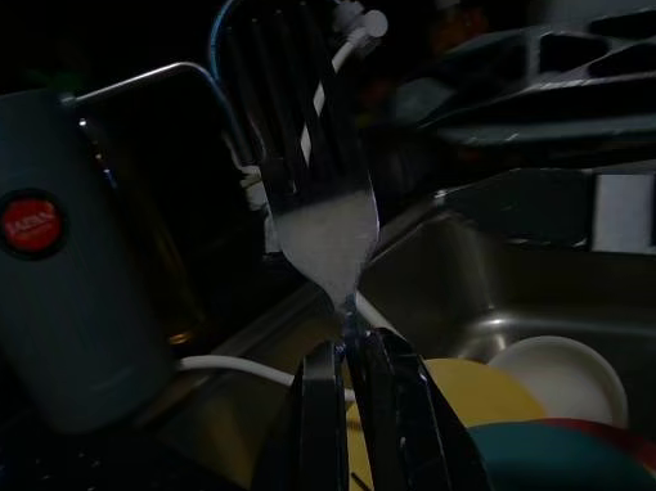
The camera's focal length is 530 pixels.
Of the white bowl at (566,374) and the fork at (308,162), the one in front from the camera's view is the fork.
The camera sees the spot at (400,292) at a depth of 589 millimetres.
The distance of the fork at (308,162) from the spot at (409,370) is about 61 millimetres.
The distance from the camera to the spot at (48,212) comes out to 342 millimetres.
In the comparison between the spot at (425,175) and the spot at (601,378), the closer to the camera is the spot at (601,378).
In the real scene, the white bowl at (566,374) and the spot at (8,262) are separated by 498 millimetres, point to point.
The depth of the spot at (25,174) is 334 millimetres.
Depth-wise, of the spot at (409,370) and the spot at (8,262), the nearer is the spot at (409,370).
